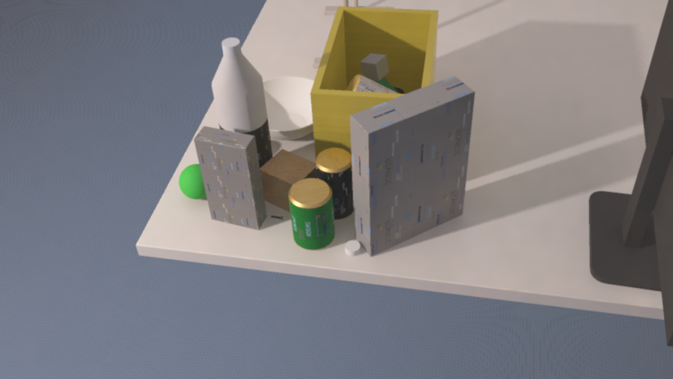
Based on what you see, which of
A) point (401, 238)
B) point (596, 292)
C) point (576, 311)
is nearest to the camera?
point (596, 292)

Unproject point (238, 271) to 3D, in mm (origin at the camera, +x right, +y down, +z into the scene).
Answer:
(-308, 258, 2316)

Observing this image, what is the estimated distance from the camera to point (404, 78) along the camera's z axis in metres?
1.554

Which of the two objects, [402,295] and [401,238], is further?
[402,295]

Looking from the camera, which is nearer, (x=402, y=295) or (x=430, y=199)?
(x=430, y=199)

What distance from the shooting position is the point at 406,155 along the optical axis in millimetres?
1164

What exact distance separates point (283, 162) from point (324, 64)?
0.193 m

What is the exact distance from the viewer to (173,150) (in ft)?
9.104

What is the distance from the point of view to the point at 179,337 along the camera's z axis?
2.141 metres

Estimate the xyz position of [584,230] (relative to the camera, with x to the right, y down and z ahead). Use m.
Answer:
(0.437, 0.072, 1.299)

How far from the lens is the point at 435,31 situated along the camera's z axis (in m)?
1.392

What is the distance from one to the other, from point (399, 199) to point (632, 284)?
400 millimetres

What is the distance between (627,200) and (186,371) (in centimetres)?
128.2

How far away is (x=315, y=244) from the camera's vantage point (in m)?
1.278

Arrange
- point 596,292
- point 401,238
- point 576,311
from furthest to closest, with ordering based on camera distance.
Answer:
point 576,311 > point 401,238 > point 596,292

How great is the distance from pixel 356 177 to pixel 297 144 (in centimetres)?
34.2

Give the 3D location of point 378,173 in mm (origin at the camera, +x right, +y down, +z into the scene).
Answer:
(65, -25, 1155)

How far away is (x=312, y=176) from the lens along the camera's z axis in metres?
1.341

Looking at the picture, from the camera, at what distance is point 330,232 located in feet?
4.197

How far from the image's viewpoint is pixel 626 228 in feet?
4.088

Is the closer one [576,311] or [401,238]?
[401,238]

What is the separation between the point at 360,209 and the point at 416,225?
11.7 centimetres

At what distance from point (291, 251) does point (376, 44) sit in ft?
1.594
